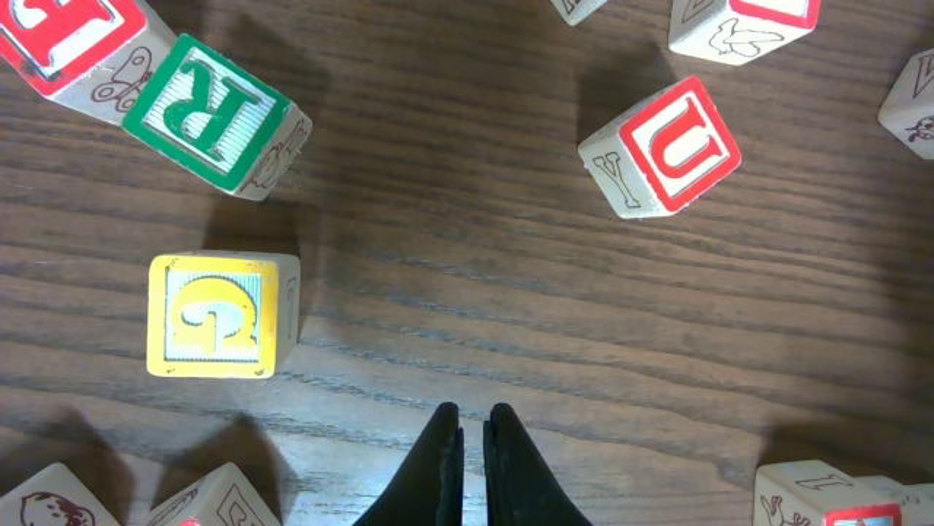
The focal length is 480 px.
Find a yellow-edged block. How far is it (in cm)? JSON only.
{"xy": [222, 292], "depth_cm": 11.6}
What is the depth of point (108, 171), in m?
0.14
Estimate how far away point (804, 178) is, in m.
0.18
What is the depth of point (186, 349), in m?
0.12
